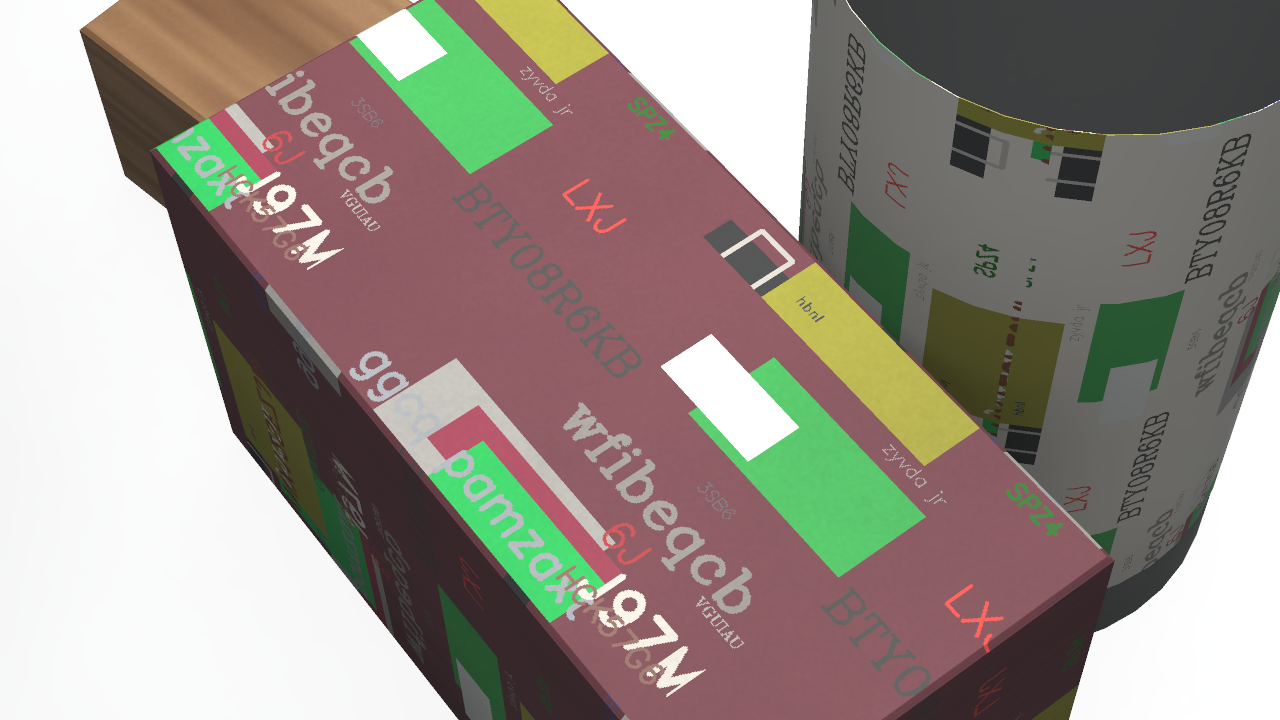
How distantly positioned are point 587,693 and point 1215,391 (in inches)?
3.99

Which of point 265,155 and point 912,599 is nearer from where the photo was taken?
point 912,599

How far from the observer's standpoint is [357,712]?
38.8 centimetres

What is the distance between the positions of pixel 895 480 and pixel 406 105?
0.092 metres

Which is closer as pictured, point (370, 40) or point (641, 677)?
point (641, 677)

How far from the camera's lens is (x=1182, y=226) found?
0.301 meters

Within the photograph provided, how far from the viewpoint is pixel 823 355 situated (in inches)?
13.03

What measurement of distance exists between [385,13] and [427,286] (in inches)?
3.58

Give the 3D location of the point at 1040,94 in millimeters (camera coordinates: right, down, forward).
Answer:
(46, -30, 282)

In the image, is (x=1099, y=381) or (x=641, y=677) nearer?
(x=641, y=677)

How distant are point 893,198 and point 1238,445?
12.6cm

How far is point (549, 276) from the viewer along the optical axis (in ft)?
1.112

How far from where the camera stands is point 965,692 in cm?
31.2

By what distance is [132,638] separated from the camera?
1.301 ft

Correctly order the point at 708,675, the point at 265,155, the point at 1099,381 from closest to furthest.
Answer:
the point at 708,675 < the point at 1099,381 < the point at 265,155

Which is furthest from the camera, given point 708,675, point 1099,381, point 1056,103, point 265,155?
point 265,155

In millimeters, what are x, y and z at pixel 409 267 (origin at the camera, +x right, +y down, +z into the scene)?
(-32, -13, 340)

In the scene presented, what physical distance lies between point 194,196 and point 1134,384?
0.133 meters

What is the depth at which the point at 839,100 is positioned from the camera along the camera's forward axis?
0.312m

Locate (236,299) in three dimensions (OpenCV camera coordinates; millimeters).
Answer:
(-58, -9, 358)

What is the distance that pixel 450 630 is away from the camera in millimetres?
356

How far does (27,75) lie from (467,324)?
0.164m

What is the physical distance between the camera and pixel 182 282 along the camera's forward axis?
435 mm
